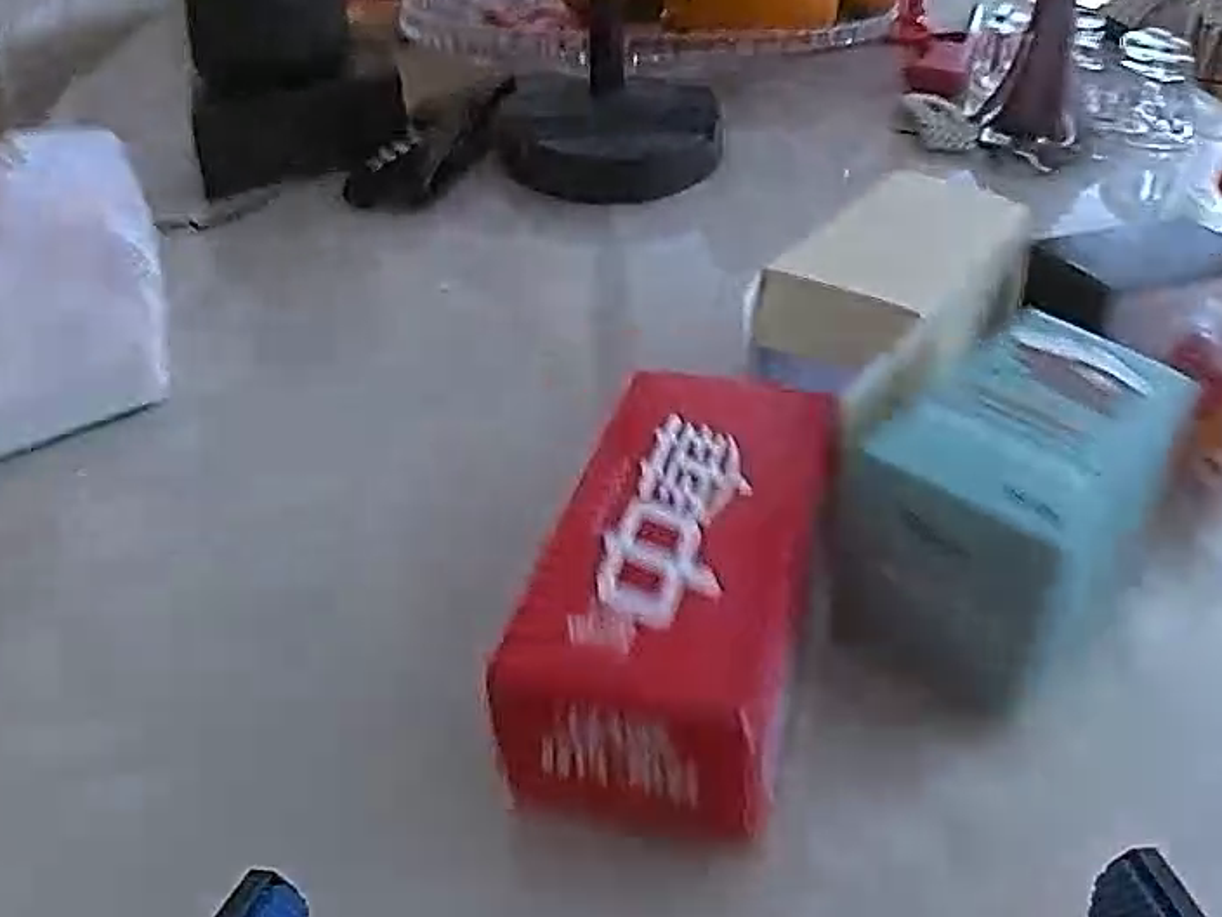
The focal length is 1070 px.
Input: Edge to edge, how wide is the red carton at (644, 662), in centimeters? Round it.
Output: Close to 5 cm.
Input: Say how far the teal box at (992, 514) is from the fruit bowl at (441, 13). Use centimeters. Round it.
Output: Roughly 49 cm.
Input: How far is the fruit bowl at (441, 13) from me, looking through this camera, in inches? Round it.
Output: Depth: 20 in.
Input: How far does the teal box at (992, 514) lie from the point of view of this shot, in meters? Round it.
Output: Depth: 0.19 m.
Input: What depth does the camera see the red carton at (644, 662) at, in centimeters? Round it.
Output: About 18 cm from the camera.
